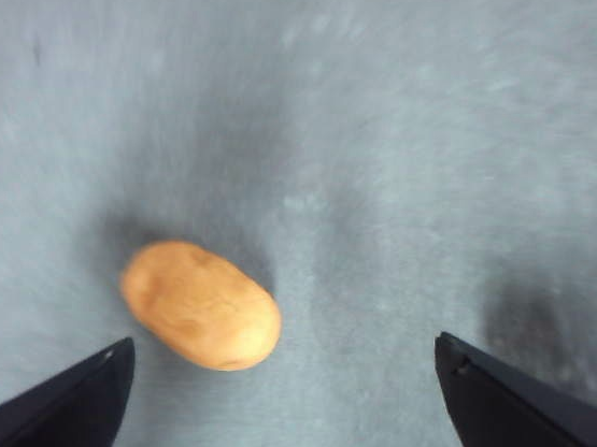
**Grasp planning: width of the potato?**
I'd put it at 5.8 cm.

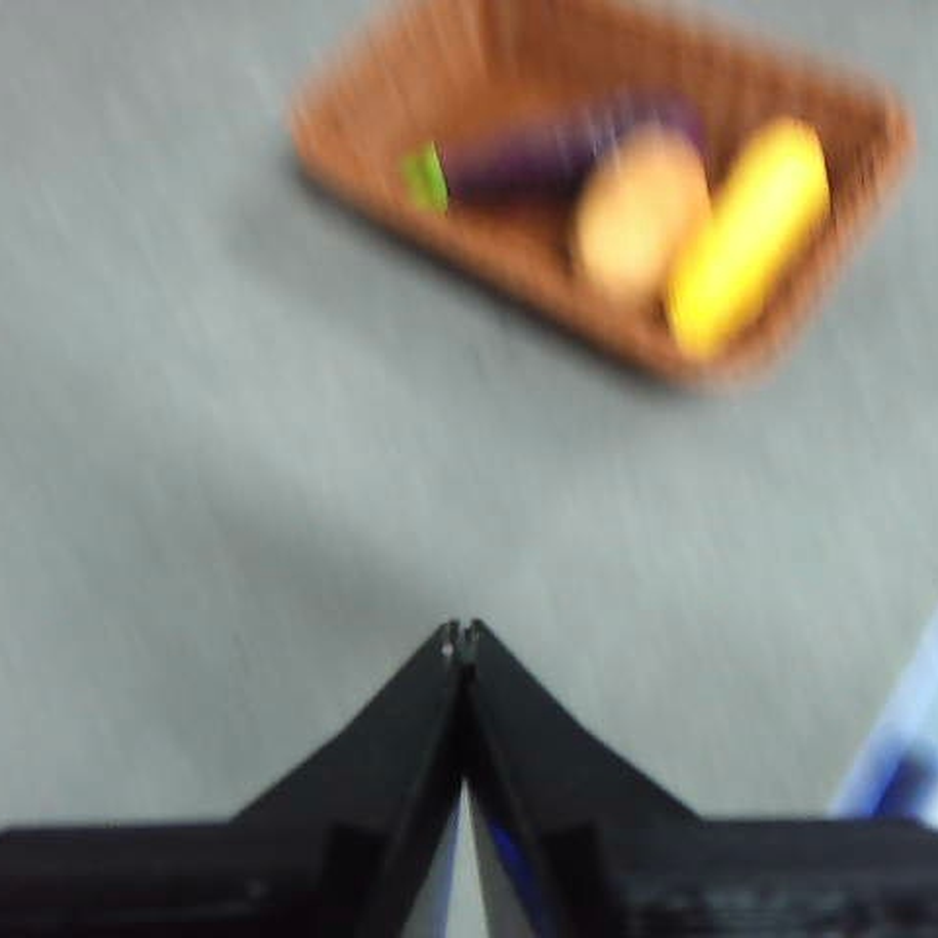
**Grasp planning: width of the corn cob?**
I'd put it at 4.9 cm.

